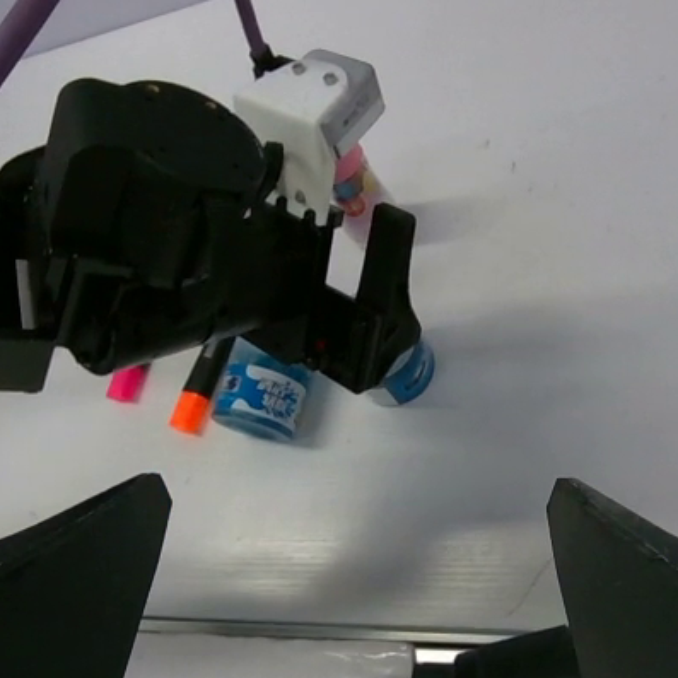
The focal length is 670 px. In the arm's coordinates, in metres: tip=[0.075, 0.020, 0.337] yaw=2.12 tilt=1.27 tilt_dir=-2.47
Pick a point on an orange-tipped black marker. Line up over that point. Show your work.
Orange-tipped black marker: at (192, 409)
Where the gripper would land: (549, 608)
Gap right in the image ≈ -0.280 m
Gap up in the image ≈ 0.167 m
Image right, in the arm's axes = (cos(yaw), sin(yaw)) = (cos(2.12), sin(2.12)) = (-0.522, 0.853)
Image up, in the arm's axes = (-sin(yaw), cos(yaw)) = (-0.853, -0.522)
Move = gap right × image right + gap up × image up = -0.280 × (-0.522, 0.853) + 0.167 × (-0.853, -0.522) = (0.004, -0.326) m
New position = tip + move = (0.075, 0.020) + (0.004, -0.326) = (0.079, -0.306) m
Distance to move = √(0.004² + (-0.326)²) = 0.326 m
Lined up to begin with (within 0.02 m)? 0.326 ≥ 0.02, so no
